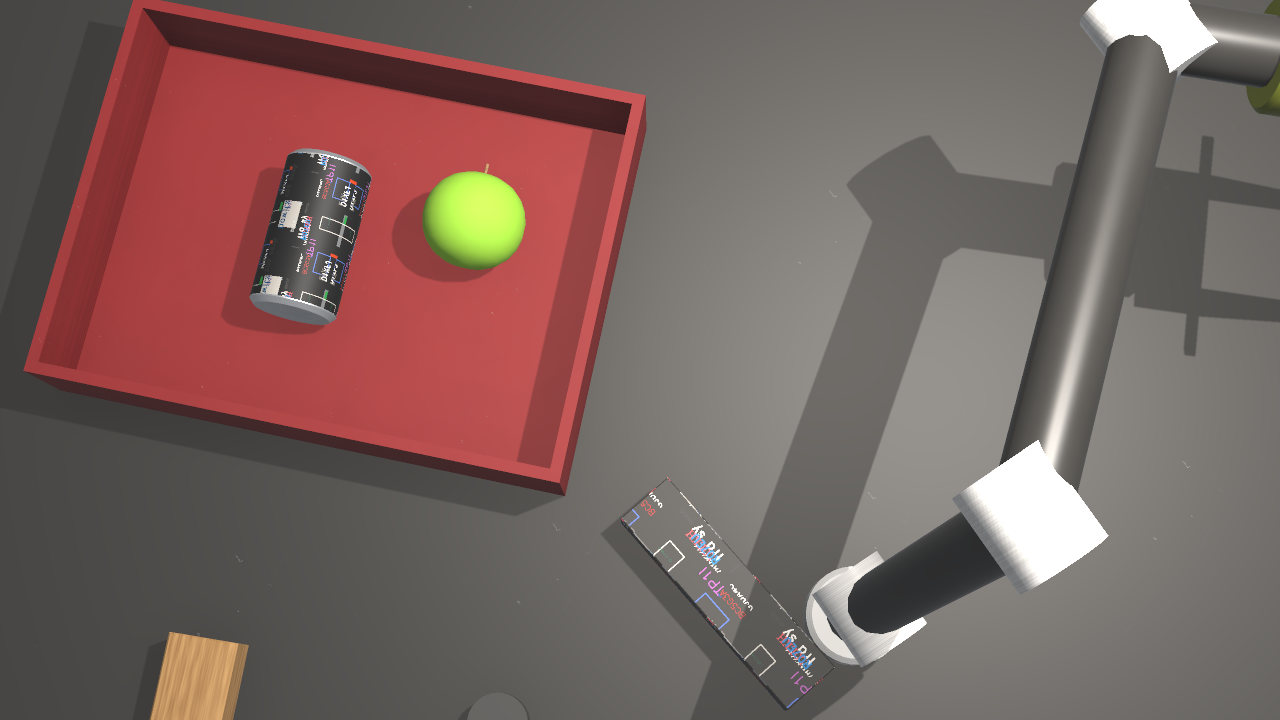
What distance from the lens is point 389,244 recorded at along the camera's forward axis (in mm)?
1267

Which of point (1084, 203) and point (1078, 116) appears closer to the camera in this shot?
point (1084, 203)

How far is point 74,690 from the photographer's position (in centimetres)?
120.0

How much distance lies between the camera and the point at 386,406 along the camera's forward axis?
1.240m

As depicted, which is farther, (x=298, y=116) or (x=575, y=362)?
(x=298, y=116)

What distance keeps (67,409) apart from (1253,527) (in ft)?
2.983

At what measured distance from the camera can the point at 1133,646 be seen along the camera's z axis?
1.199 meters

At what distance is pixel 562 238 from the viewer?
49.85 inches

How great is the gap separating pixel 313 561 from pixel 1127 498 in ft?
2.027

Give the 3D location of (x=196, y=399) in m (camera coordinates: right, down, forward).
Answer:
(-0.321, 0.029, 1.169)

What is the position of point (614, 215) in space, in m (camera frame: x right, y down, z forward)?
(-0.019, -0.107, 1.195)

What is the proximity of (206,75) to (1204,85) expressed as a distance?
2.626ft

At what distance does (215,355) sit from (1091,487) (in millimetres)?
679

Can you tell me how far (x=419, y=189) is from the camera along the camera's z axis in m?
1.276

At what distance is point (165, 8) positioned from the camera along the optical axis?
4.044 ft

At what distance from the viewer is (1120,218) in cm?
86.1

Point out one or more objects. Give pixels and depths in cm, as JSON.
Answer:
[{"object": "can", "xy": [311, 236], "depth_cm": 120.1}]

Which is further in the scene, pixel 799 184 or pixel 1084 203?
pixel 799 184
